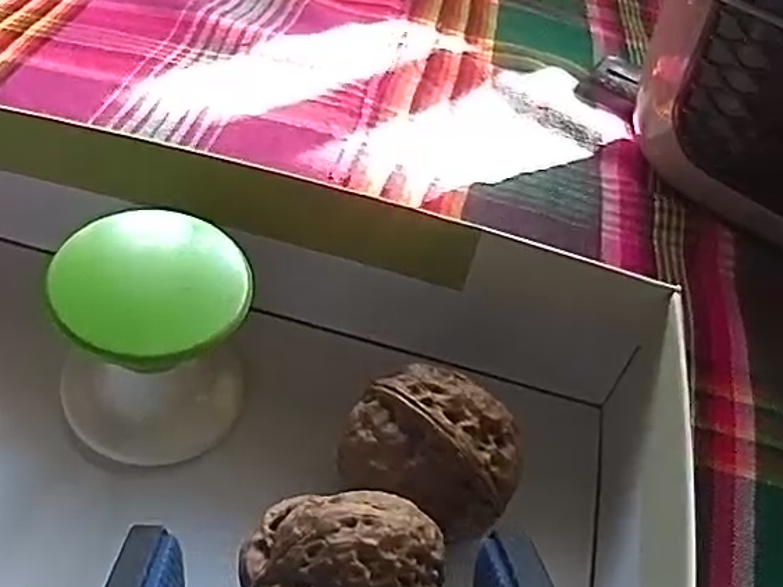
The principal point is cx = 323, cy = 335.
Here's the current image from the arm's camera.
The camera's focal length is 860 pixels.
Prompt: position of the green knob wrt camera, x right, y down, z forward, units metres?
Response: (-0.027, -0.007, 0.132)

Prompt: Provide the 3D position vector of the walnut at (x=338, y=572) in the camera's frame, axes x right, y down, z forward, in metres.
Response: (0.002, 0.031, 0.110)

